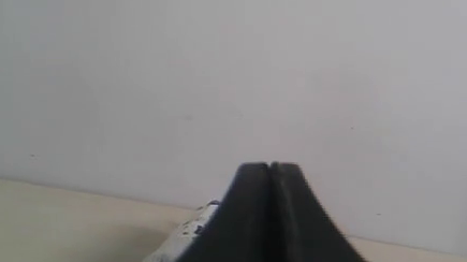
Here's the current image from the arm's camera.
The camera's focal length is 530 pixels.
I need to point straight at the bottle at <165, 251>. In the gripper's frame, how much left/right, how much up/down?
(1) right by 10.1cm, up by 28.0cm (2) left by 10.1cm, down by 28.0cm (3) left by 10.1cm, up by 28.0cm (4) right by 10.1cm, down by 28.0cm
2
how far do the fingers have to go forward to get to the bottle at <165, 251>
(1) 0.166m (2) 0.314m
2
